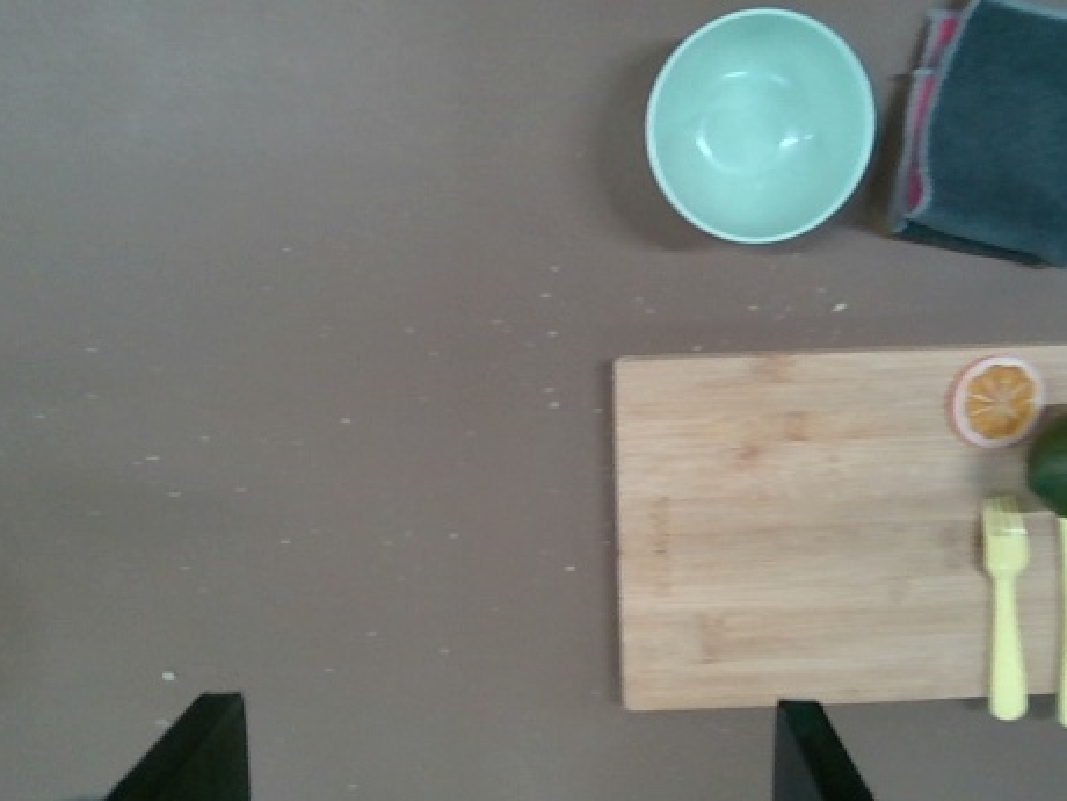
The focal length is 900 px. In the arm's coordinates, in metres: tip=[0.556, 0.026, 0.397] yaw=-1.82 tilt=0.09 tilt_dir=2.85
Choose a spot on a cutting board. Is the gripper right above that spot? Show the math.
Cutting board: pixel (801, 488)
Going straight down, the gripper lands at: (557, 357)
Error right in the picture ≈ 0.152 m
Error up in the picture ≈ -0.082 m
Picture right, in the arm's axes = (cos(yaw), sin(yaw)) = (cos(-1.82), sin(-1.82)) = (-0.247, -0.969)
Picture up, in the arm's axes = (-sin(yaw), cos(yaw)) = (0.969, -0.247)
Move = error right * picture right + error up * picture up = 0.152 * (-0.247, -0.969) + (-0.082) * (0.969, -0.247) = (-0.117, -0.127) m
Goal = tip + move = (0.556, 0.026) + (-0.117, -0.127) = (0.439, -0.101) m
Length of the move = sqrt((-0.117)^2 + (-0.127)^2) = 0.173 m
Lined up (within 0.02 m)? 0.173 >= 0.02, so no
